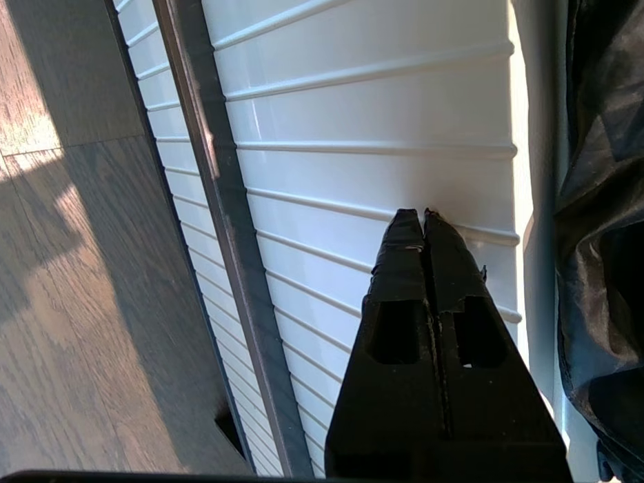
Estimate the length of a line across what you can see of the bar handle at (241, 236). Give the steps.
Physical size ≈ 2.0 cm
Opposite edges: (219, 242), (256, 233)
Size in the image = √((256 − 219)² + (242 − 233)²) = 38 px
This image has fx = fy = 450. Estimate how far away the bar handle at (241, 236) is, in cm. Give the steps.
Depth = focal length × physical size ÷ size in the image = 450 × 2.0 ÷ 38 = 23.7 cm
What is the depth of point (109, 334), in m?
0.43
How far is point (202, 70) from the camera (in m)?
0.21
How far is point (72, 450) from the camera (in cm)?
43.0
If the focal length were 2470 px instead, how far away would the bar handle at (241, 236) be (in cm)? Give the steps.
Depth = focal length × physical size ÷ size in the image = 2470 × 2.0 ÷ 38 = 130.0 cm
